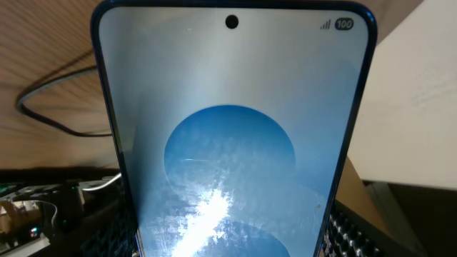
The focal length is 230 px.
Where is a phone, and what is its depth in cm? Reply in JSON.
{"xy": [233, 76], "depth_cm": 6.8}
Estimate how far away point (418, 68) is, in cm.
46.2
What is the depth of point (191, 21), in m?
0.06
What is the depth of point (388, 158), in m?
0.69
